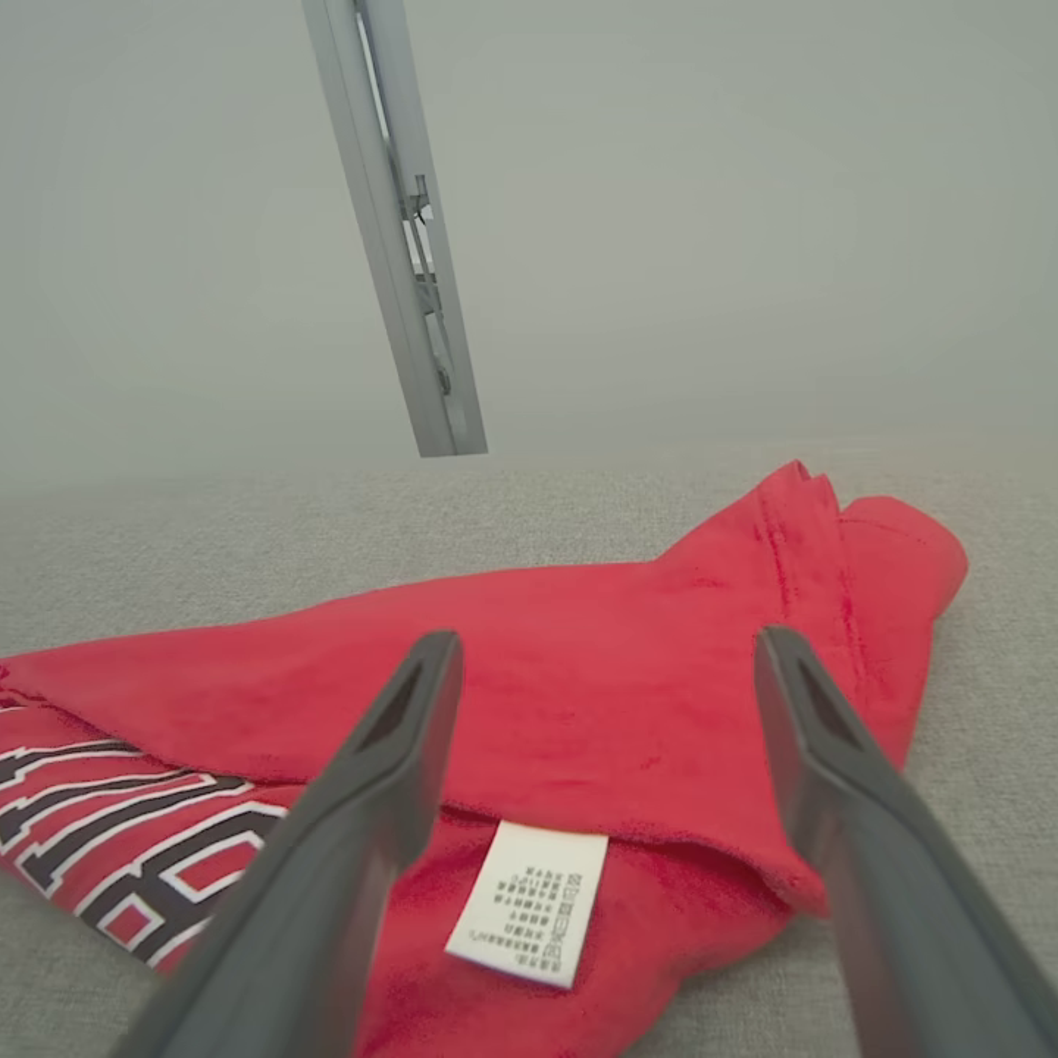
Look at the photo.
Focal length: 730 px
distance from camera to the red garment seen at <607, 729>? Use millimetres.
184
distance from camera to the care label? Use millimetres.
144
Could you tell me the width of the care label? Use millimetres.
24
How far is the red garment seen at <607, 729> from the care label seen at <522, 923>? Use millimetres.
52
